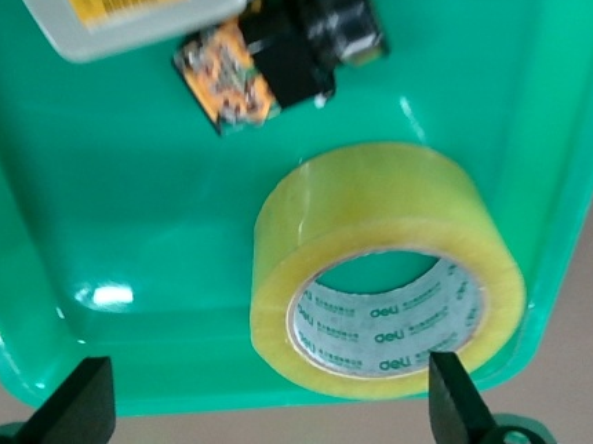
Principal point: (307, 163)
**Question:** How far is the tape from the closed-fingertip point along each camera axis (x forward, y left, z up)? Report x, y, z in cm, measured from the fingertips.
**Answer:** 3.6, -3.2, 4.9

